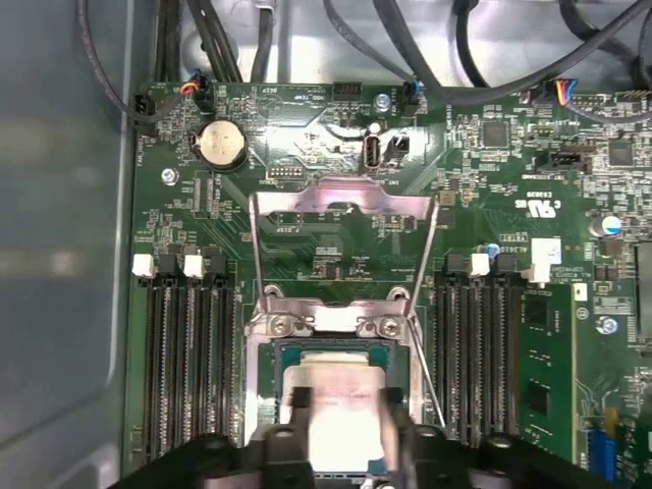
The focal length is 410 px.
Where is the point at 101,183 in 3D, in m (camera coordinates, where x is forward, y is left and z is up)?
(0.159, 0.088, 0.026)

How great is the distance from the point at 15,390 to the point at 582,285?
21.5 centimetres

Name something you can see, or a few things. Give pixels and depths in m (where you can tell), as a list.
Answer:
- thin locking lever [427, 372]: 0.173 m
- cpu cover [341, 197]
- coin battery [221, 143]: 0.175 m

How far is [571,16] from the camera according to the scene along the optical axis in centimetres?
17.5

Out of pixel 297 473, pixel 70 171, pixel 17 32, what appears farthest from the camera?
pixel 70 171

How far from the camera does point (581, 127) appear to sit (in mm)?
184

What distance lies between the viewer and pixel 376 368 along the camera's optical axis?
16.0cm

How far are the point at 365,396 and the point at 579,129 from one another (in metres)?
0.153

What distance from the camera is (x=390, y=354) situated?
6.52 inches

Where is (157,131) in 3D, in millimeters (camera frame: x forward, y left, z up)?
(181, 75, 53)

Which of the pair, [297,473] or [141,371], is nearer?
[297,473]

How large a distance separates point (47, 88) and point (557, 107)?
0.204 meters

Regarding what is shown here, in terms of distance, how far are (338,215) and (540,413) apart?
0.113 meters

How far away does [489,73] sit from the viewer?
198 mm

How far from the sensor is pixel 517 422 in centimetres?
16.8

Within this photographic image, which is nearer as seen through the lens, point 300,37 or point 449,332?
point 449,332

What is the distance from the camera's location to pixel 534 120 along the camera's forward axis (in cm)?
18.4

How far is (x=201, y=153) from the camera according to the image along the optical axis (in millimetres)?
175
